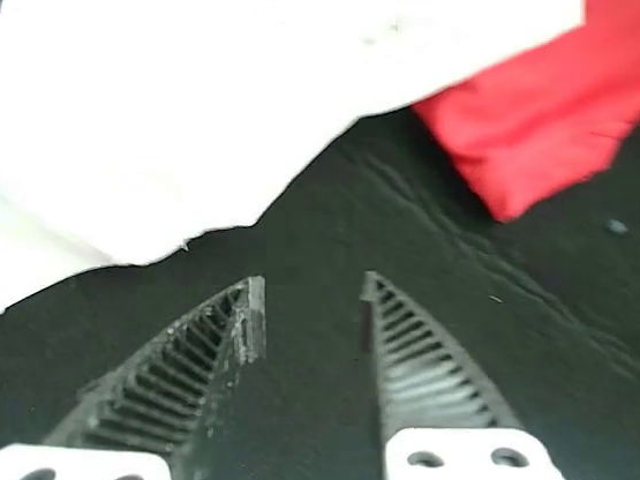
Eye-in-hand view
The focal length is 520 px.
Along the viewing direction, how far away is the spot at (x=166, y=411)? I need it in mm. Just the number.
90
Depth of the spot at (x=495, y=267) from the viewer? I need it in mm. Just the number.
278
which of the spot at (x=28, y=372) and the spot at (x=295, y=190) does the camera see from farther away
spot at (x=28, y=372)
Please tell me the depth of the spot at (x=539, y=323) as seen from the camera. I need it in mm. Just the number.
274
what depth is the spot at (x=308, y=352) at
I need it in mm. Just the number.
289
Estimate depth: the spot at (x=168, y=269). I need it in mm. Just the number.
307
